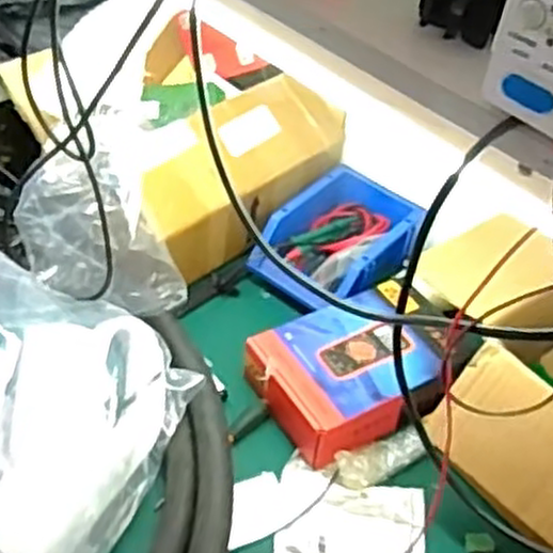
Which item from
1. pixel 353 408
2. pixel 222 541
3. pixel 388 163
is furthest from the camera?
pixel 388 163

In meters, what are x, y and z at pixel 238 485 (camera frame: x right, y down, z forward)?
(-0.036, 0.192, 0.761)

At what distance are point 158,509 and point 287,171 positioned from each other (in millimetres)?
403

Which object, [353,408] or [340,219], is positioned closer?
[353,408]

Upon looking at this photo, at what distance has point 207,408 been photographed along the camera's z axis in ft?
2.502

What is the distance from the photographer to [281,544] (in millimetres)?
710

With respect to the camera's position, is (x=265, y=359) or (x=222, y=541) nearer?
(x=222, y=541)

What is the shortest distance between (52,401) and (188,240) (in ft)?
0.854

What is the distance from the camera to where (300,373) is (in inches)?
30.86

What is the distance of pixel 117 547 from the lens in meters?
0.708

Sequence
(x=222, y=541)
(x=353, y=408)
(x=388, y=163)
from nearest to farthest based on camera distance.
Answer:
(x=222, y=541) < (x=353, y=408) < (x=388, y=163)

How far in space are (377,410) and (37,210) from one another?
39.9 cm

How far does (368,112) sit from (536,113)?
53.3 cm

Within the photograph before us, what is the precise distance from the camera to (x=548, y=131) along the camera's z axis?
1.467 ft

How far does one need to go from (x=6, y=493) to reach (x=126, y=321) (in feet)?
0.632

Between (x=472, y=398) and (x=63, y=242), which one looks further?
(x=63, y=242)

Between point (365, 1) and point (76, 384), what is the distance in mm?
410

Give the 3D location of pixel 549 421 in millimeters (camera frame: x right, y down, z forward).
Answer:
(209, 110, 636)

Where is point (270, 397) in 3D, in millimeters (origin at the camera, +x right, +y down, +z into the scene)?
(-6, 119, 808)

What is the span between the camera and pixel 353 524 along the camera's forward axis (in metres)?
0.734

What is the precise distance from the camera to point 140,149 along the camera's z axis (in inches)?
32.83

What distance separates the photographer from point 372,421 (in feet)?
2.573

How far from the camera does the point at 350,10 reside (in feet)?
1.832
